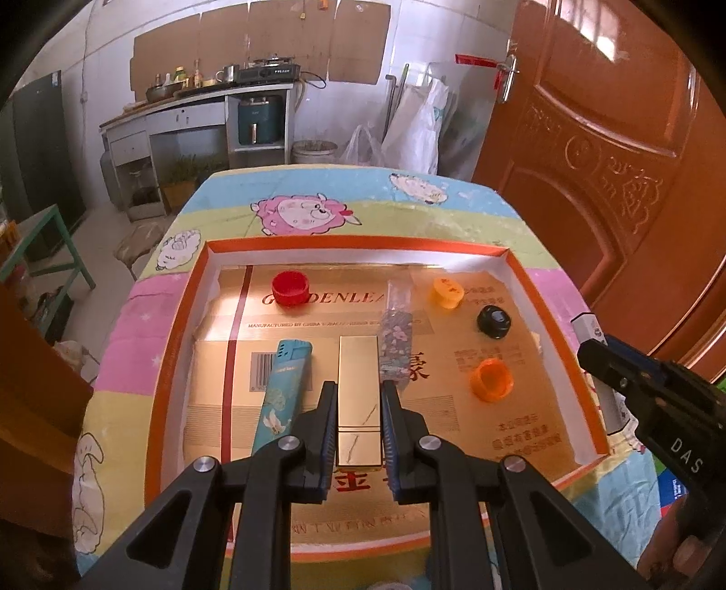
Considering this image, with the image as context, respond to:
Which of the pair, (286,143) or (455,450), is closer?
(455,450)

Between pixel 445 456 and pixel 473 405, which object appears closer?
pixel 445 456

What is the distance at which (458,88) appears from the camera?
1104 mm

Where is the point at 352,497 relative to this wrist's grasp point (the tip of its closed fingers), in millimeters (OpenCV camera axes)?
(-4, 67, 4)

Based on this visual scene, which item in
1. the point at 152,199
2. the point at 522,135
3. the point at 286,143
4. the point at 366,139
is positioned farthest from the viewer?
the point at 152,199

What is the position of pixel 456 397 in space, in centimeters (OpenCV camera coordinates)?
(6.6, 5.5, 17.9)

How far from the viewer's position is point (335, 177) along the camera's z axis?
1.286 feet

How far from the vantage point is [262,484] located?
0.198 feet

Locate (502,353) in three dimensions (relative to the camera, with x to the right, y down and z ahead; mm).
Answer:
(116, 30, 206)

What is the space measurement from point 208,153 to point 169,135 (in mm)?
310

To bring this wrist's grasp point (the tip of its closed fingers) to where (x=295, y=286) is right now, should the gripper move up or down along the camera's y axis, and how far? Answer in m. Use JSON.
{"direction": "up", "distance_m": 0.060}

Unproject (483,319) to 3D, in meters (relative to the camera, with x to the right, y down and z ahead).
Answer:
(0.101, 0.002, 0.215)

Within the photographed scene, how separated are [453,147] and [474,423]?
1519mm

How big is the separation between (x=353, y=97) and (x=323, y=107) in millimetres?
209

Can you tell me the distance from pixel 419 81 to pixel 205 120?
135.2 cm

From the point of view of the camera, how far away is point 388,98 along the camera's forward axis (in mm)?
1430

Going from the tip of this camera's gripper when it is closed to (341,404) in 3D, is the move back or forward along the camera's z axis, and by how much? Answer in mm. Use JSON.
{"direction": "back", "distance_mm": 20}

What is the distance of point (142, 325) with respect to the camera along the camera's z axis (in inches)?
7.20

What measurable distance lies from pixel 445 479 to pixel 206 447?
143mm

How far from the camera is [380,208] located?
1.107 feet

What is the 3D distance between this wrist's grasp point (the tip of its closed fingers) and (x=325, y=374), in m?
0.055

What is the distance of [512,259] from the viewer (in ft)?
0.832

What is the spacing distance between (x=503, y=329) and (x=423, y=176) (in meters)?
0.354

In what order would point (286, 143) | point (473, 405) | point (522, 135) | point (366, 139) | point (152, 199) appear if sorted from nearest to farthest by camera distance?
1. point (473, 405)
2. point (522, 135)
3. point (366, 139)
4. point (286, 143)
5. point (152, 199)

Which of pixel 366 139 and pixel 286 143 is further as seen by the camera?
pixel 286 143

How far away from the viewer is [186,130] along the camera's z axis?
3.873 ft

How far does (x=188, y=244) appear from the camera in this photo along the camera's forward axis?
10.17 inches
